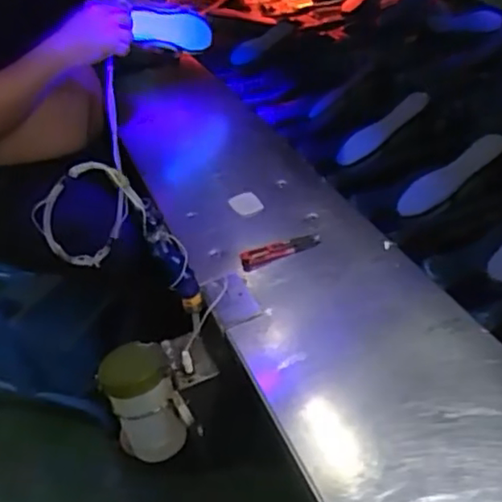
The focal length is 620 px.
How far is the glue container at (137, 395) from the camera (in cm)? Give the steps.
Endpoints: (124, 344), (163, 461)
Actual size ≈ 14.4 cm
Apparent size = sqrt((163 - 124)^2 + (461 - 344)^2) = 123 px
Distance = focal length * actual size / apparent size = 620 * 14.4 / 123 = 72.6 cm
